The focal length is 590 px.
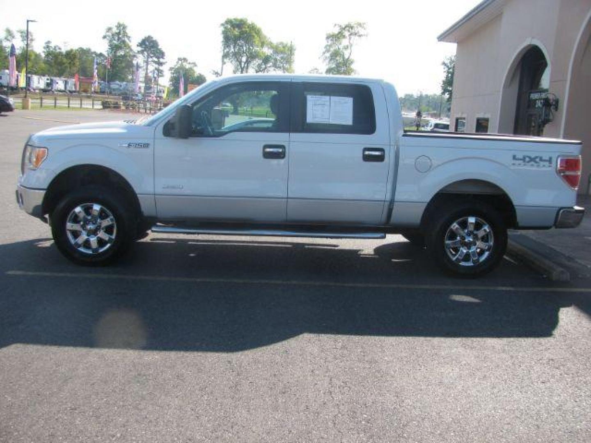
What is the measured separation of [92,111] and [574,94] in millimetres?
44350

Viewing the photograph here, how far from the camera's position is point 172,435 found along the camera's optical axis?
336cm

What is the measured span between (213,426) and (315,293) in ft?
9.03

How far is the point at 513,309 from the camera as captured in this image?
5.89 metres

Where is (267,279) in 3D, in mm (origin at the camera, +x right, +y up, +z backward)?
(-306, -636, -6504)

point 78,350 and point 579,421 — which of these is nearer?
point 579,421

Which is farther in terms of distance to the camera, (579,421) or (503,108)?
(503,108)

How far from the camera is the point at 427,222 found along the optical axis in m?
6.81

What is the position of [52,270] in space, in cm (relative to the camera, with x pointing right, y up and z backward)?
(-266, -54, -644)

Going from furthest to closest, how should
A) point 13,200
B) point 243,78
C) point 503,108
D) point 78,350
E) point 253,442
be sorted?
point 503,108
point 13,200
point 243,78
point 78,350
point 253,442

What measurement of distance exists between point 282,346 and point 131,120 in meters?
4.19

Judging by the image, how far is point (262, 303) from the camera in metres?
5.70

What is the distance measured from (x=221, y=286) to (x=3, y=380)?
8.41 feet

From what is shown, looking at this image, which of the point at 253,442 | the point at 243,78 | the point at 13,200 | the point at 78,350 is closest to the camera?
the point at 253,442

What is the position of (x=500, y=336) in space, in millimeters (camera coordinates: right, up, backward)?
(1778, -1002, -5113)

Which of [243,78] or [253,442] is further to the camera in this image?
[243,78]

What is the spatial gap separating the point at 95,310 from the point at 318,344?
207 cm

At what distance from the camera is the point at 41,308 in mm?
5281

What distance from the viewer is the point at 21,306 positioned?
209 inches

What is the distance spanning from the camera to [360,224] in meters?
6.71

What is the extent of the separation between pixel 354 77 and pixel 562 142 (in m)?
2.42

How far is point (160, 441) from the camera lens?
3289mm

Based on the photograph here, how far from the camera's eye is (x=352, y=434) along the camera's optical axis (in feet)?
11.3
